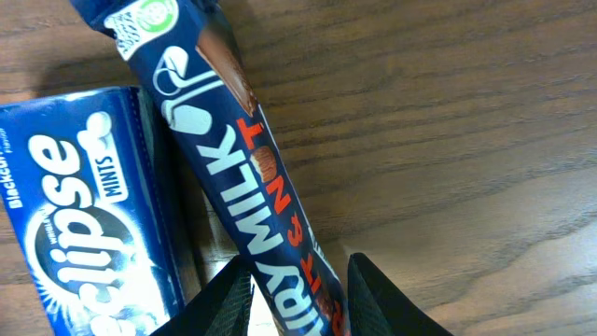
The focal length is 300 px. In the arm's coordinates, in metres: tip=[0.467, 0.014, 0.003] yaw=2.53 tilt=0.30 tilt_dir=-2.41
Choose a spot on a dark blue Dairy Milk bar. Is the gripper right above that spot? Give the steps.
Dark blue Dairy Milk bar: at (234, 159)
Where the gripper would land: (295, 277)
Gap right in the picture ~ -0.015 m
Gap up in the picture ~ 0.039 m
Picture right, in the arm's axes = (cos(yaw), sin(yaw)) = (cos(2.53), sin(2.53)) = (-0.819, 0.574)
Picture up, in the arm's axes = (-sin(yaw), cos(yaw)) = (-0.574, -0.819)
Move = gap right * picture right + gap up * picture up = -0.015 * (-0.819, 0.574) + 0.039 * (-0.574, -0.819) = (-0.010, -0.041) m
Goal = tip + move = (0.467, 0.014) + (-0.010, -0.041) = (0.457, -0.027) m
Length of the move = sqrt((-0.010)**2 + (-0.041)**2) = 0.042 m
Lined up (within 0.02 m)? 0.042 >= 0.02, so no
